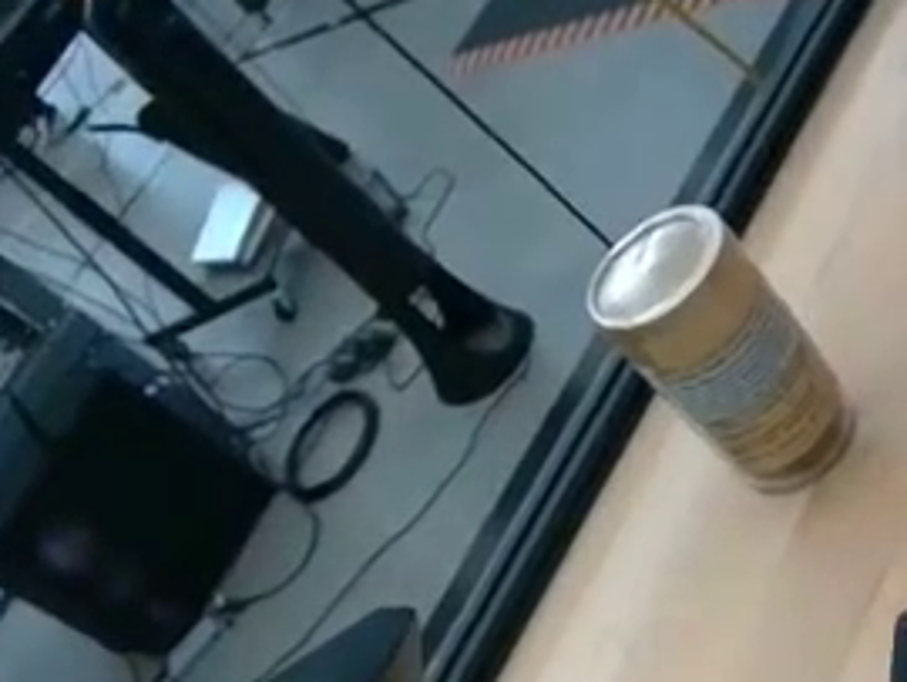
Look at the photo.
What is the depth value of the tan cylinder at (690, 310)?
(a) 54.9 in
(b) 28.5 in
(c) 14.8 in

c

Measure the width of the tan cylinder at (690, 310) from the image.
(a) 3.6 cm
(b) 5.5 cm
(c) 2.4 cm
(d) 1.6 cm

b

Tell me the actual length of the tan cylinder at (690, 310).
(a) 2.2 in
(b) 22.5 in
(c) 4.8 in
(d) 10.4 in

c

